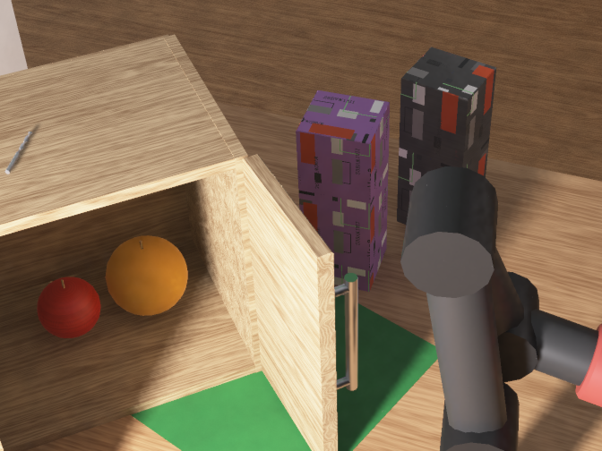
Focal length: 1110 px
- How much extra distance from the camera does pixel (527, 146) have compared with the box located at (442, 119)?
- 141.0 centimeters
- Pixel (109, 357) — depth?
- 109.9 centimeters
- Is pixel (279, 64) at a shallower depth than pixel (337, 263)? Answer yes or no.
- no
- How far does the camera sit from pixel (338, 333)?
- 112.6 centimeters
- Which one is deeper in the image, pixel (382, 202) or pixel (579, 141)?
- pixel (579, 141)
